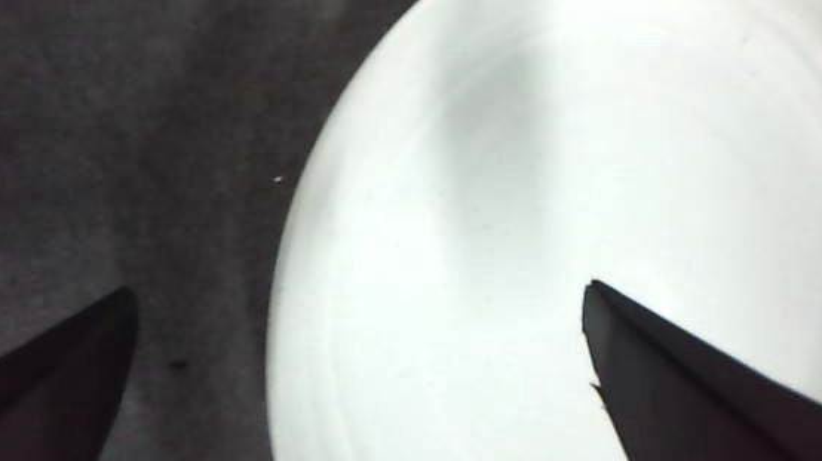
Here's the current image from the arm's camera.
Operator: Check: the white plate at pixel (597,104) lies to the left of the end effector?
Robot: nope
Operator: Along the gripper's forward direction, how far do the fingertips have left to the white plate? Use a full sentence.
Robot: Measured along the approach axis, the fingertips are short of the white plate by 2.7 in.
